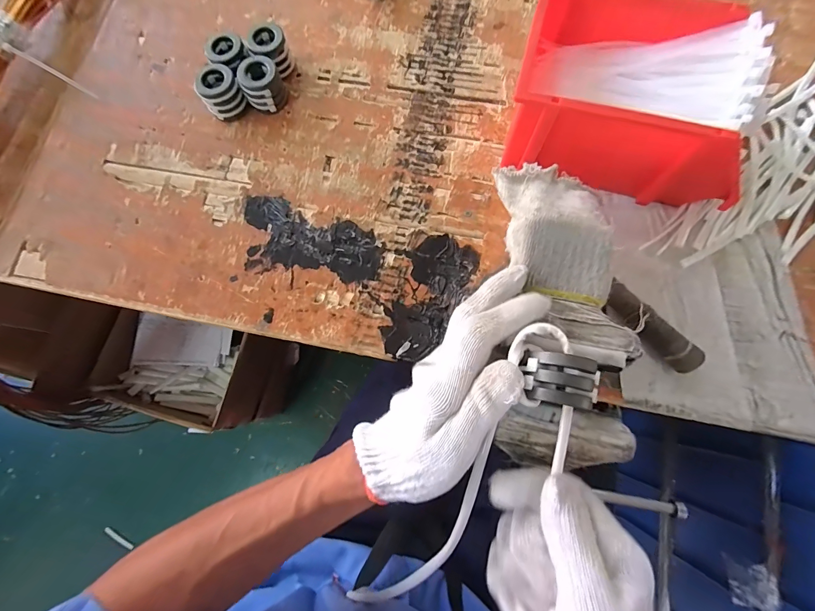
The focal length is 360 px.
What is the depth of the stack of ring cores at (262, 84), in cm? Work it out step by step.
Edges: (248, 56), (276, 112)
True size: about 7.5 cm
Size in pixels = sqrt((276 - 248)^2 + (112 - 56)^2) = 63 px
Depth = focal length * true size / size in pixels = 360 * 7.5 / 63 = 42.9 cm
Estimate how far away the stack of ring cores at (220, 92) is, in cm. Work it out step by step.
Edges: (204, 65), (239, 115)
True size: about 7.3 cm
Size in pixels = sqrt((239 - 204)^2 + (115 - 65)^2) = 61 px
Depth = focal length * true size / size in pixels = 360 * 7.3 / 61 = 43.1 cm
